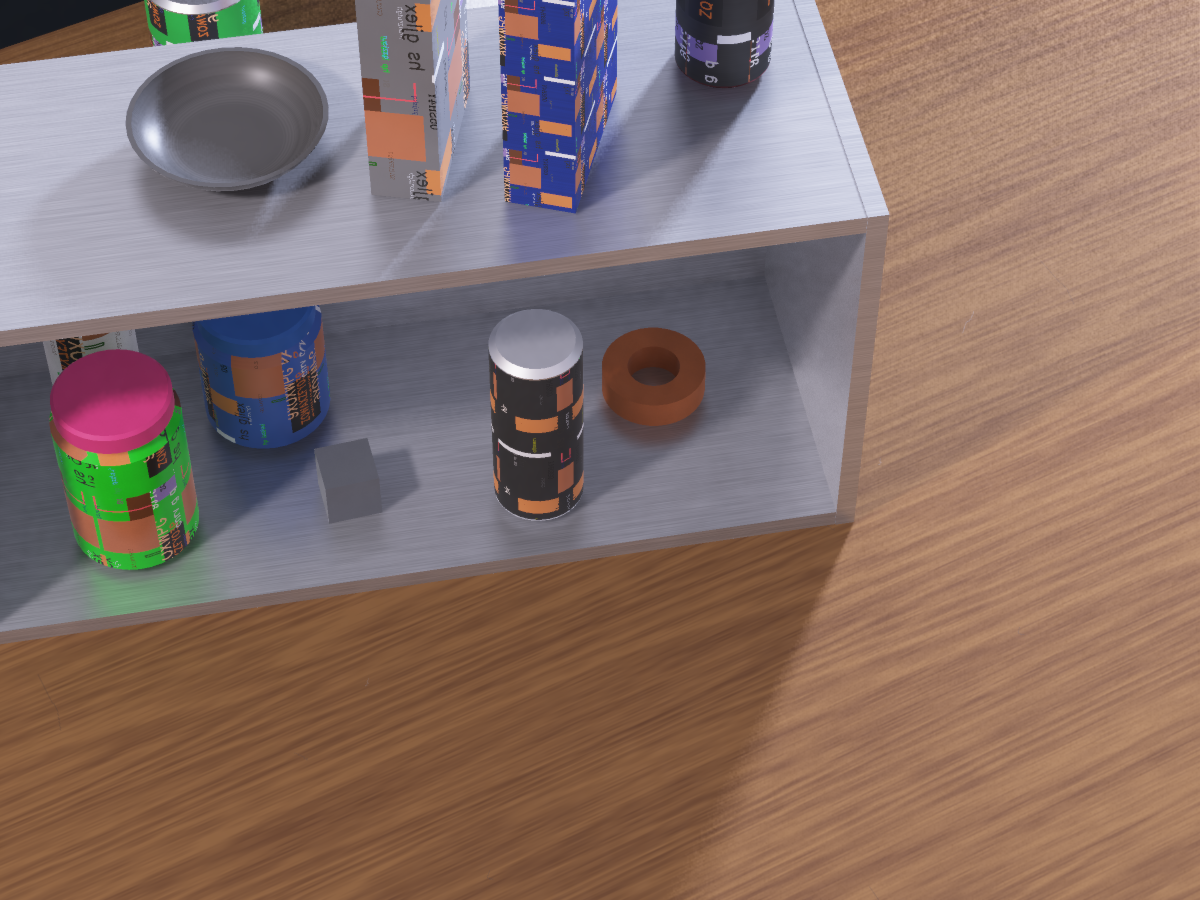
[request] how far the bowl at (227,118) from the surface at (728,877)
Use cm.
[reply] A straight line from the bowl at (227,118) to the surface at (728,877) would be 49 cm long.
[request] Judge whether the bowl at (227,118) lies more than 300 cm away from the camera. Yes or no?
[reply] no
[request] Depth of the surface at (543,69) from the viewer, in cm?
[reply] The surface at (543,69) is at a depth of 140 cm.
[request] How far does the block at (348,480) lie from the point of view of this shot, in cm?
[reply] From the viewpoint of this photo, the block at (348,480) is 163 cm away.
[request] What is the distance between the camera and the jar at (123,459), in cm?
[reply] In this image, the depth of the jar at (123,459) is roughly 155 cm.
